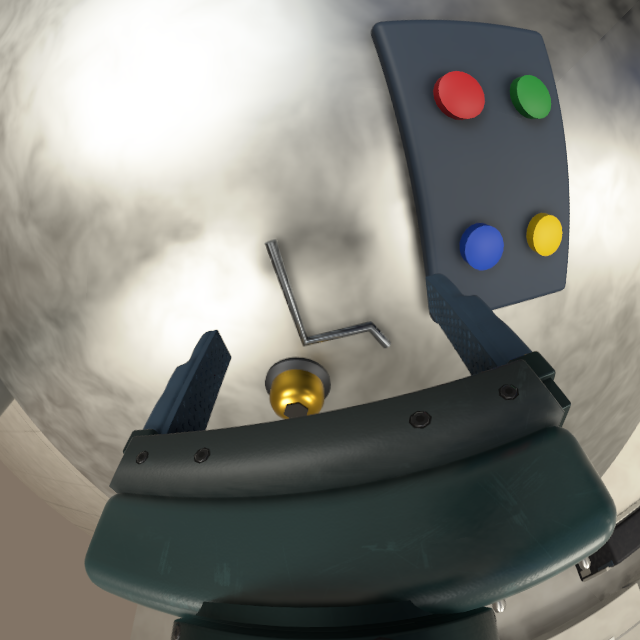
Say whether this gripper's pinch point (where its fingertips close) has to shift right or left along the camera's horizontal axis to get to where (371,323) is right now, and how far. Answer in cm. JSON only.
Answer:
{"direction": "right", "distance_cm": 3.7}

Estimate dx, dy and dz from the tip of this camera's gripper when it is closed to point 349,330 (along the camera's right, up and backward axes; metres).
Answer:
(0.020, -0.008, -0.065)

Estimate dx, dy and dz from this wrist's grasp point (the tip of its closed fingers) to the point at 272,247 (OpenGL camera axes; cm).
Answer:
(-3.1, 4.6, -3.2)

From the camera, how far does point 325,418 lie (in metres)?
0.064

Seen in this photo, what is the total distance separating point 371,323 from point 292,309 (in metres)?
0.058

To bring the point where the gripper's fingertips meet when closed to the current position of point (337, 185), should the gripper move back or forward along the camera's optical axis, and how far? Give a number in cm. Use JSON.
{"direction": "forward", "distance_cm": 2.1}

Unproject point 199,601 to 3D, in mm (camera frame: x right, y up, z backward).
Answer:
(-20, -47, -31)

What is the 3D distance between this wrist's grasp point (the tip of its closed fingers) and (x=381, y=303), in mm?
77

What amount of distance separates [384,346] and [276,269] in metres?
0.100

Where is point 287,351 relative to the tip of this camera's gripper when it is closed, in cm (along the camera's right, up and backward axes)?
(-2.7, -2.5, -8.1)

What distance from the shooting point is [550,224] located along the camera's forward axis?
153 millimetres

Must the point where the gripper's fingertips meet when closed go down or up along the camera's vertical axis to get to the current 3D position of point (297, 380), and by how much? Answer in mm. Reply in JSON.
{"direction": "down", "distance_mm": 46}

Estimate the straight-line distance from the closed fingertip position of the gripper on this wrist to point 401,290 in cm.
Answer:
8.4

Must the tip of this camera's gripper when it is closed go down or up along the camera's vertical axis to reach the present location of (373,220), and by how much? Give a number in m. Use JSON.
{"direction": "up", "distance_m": 0.064}

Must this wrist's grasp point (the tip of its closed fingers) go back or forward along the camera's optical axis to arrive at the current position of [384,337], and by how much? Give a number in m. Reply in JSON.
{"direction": "forward", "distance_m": 0.068}

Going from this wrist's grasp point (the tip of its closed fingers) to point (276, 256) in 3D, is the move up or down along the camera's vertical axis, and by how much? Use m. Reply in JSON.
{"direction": "up", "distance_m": 0.041}

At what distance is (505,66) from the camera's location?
0.112m

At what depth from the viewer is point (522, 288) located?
189 millimetres

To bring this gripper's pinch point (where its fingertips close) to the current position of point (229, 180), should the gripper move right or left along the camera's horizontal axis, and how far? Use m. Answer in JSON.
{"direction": "left", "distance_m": 0.059}
